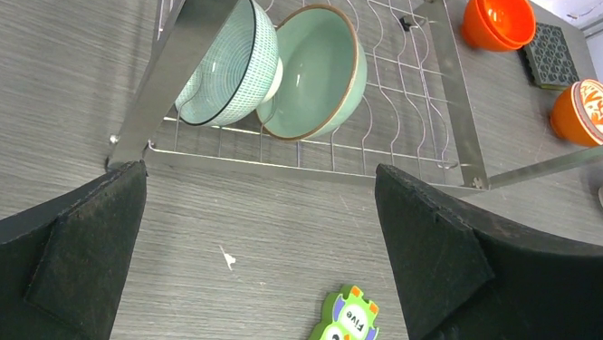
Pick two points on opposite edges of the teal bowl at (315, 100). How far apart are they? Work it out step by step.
True span ≈ 11.1 cm
Edges: (299, 139), (334, 8)
Span in the image = sqrt((334 - 299)^2 + (139 - 8)^2) = 136 px
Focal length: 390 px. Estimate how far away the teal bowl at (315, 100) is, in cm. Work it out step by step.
Depth = focal length * true span / span in the image = 390 * 11.1 / 136 = 31.8 cm
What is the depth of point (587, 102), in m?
0.67
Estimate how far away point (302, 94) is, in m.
0.34
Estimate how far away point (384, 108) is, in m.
0.50
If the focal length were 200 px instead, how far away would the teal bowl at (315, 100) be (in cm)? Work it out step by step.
Depth = focal length * true span / span in the image = 200 * 11.1 / 136 = 16.3 cm
